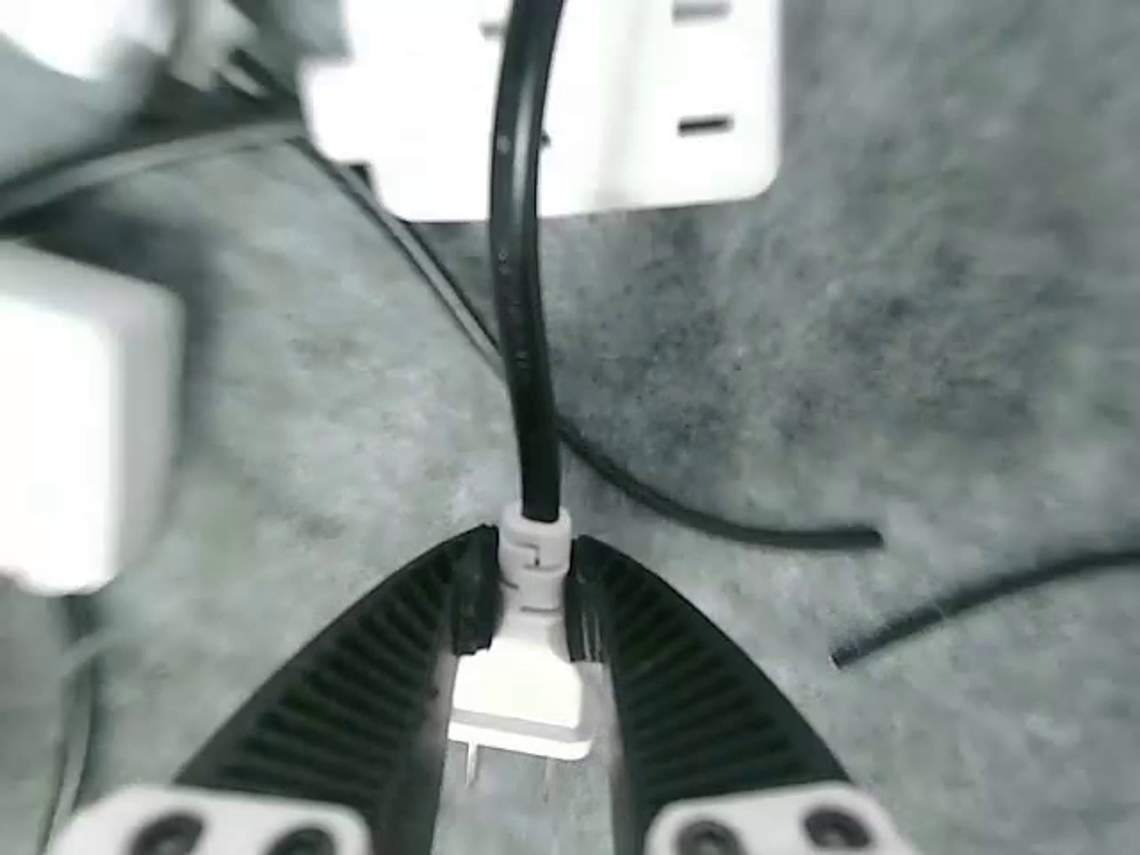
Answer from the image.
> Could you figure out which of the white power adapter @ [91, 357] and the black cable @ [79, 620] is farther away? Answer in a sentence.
Of the pair the white power adapter @ [91, 357] and the black cable @ [79, 620], the one farther out is the black cable.
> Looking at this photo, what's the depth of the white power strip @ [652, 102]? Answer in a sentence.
The camera is separated from the white power strip @ [652, 102] by 0.095 meters.
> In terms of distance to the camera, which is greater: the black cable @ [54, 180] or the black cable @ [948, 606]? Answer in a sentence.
Looking at the black cable @ [54, 180] and the black cable @ [948, 606], the one further back is the black cable @ [948, 606].
